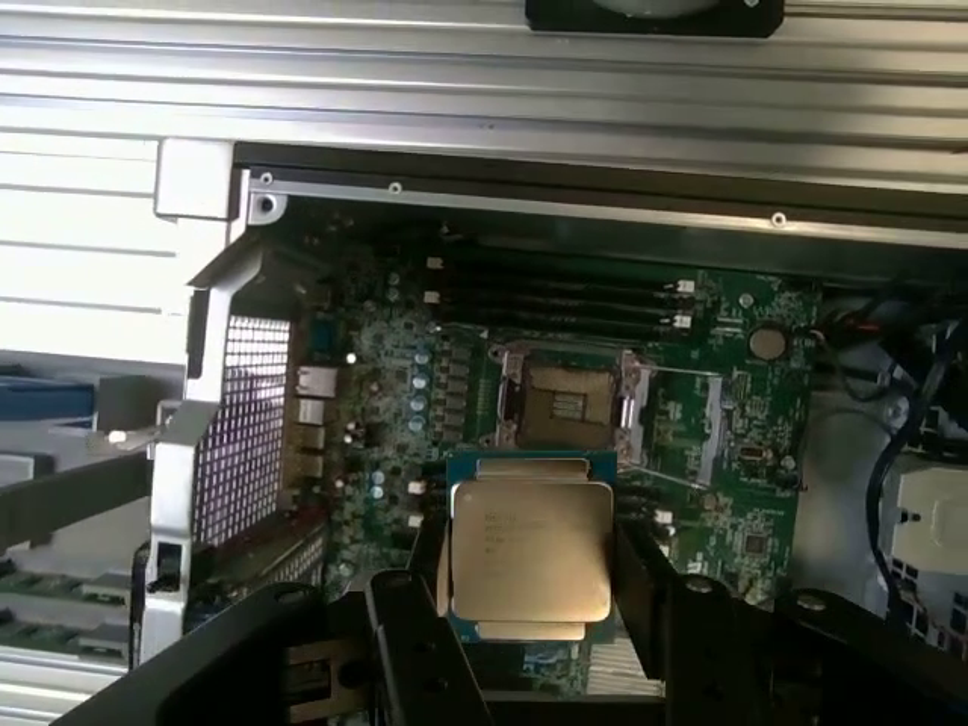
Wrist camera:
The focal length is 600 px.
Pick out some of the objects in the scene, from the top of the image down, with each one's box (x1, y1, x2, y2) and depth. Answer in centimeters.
- green circuit board: [259, 206, 820, 603]; 30.3 cm
- black plastic part: [186, 290, 210, 380]; 24.5 cm
- blue plastic part: [310, 319, 336, 354]; 37.6 cm
- black cable: [812, 330, 892, 404]; 35.8 cm
- blue plastic part: [0, 375, 95, 420]; 34.7 cm

